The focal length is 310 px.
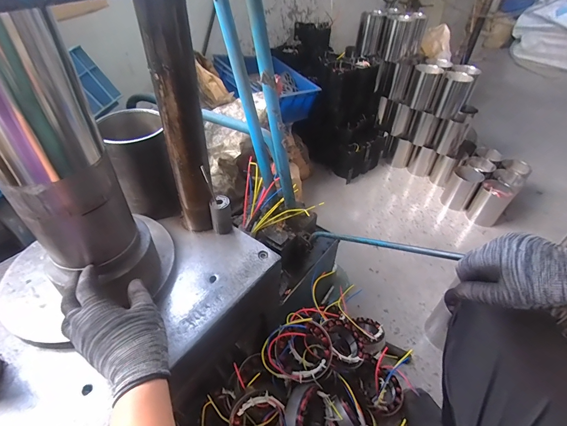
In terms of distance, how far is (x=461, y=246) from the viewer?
1.249 meters

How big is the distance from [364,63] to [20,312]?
1429mm

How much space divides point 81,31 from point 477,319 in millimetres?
1035

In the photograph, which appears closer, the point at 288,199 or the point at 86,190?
the point at 86,190

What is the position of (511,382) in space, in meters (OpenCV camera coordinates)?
(0.307, 0.229, 0.423)

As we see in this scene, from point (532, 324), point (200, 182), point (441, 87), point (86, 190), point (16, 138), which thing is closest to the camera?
point (16, 138)

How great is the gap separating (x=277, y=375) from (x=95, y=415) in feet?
1.003

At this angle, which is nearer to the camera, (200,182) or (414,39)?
(200,182)

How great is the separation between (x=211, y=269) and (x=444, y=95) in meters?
1.287

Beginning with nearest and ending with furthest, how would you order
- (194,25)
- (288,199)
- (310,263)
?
(288,199) < (310,263) < (194,25)

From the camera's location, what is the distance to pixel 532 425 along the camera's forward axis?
404 mm

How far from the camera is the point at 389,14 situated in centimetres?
144.6

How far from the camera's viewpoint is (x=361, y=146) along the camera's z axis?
4.786 ft

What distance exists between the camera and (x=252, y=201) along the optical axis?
773mm

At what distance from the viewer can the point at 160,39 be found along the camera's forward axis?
401mm

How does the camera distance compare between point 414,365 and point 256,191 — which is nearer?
point 256,191

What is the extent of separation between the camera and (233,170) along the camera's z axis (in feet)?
2.735

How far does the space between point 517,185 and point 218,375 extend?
1354 mm

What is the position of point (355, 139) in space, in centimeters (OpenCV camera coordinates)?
(34.7, -35.1, 150.2)

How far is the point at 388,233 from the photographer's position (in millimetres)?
1268

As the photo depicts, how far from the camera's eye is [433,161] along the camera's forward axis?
148.9 cm

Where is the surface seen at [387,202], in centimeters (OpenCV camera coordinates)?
(47.8, -4.9, 143.5)

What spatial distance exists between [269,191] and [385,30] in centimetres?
108.1
